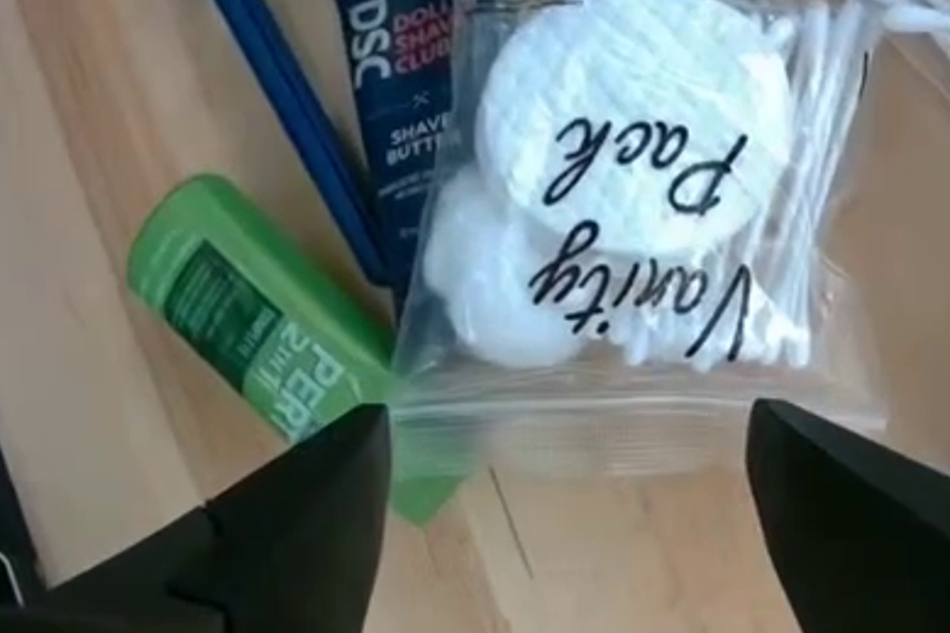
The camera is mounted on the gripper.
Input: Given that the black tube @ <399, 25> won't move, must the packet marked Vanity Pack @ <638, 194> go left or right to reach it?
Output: Left
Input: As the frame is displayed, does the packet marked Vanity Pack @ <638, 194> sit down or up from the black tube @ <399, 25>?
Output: Down
